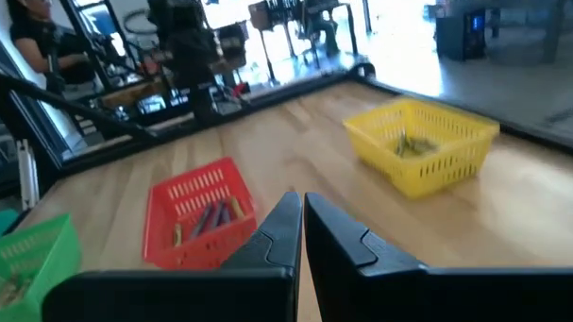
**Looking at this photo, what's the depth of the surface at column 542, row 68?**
about 257 cm

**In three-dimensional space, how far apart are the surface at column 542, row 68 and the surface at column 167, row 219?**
about 326 cm

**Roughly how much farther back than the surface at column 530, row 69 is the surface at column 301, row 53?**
about 152 cm

